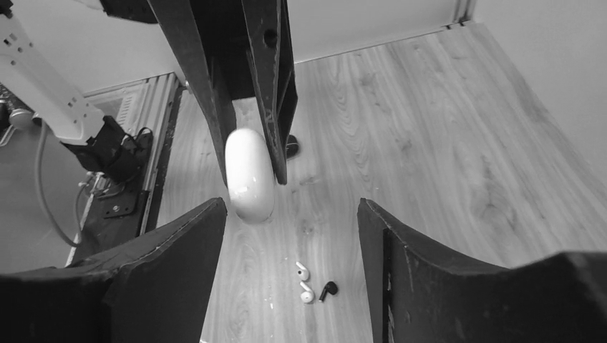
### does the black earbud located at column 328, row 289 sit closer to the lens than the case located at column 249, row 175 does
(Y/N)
N

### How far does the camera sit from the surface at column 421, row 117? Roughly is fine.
The depth is 0.56 metres.

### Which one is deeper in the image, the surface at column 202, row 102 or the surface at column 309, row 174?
Looks like the surface at column 309, row 174.

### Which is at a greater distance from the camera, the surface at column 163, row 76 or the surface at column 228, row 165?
I think the surface at column 163, row 76.

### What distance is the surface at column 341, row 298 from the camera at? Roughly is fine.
About 0.43 metres.

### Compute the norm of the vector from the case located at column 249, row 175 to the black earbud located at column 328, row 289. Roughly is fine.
They're about 0.33 metres apart.

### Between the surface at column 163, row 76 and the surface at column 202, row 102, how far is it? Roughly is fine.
roughly 0.74 metres

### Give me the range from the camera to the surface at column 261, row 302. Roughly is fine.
Roughly 0.44 metres.

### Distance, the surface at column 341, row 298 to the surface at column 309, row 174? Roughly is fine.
0.21 metres

